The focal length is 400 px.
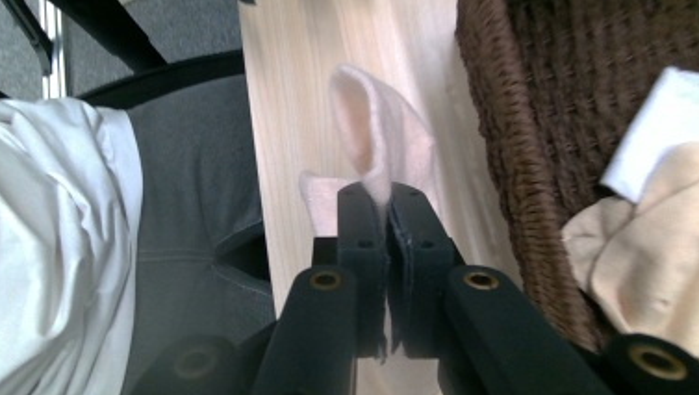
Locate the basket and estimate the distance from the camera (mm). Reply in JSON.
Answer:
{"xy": [508, 108], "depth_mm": 162}

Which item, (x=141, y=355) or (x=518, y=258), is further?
(x=141, y=355)

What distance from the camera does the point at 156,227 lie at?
15.36 inches

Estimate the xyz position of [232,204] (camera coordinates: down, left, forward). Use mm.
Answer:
(8, 121, 416)

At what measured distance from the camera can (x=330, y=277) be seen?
7.3 centimetres

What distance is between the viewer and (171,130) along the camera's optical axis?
407 millimetres

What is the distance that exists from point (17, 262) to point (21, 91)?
1.330 meters

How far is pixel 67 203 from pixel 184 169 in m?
0.104

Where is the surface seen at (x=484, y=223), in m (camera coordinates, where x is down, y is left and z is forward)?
(0.017, -0.088, 0.264)

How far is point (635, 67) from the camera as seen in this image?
0.255 meters

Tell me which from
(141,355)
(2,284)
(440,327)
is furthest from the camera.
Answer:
(141,355)

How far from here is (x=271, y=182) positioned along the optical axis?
30.2 centimetres

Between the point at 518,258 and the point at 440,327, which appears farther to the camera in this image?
the point at 518,258

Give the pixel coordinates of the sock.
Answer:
(377, 140)

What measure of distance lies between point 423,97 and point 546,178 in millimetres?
148

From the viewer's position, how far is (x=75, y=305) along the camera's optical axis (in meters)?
0.316

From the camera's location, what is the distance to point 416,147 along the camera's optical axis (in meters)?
0.159

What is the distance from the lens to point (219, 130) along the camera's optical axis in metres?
0.402

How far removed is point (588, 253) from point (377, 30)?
20.9 centimetres
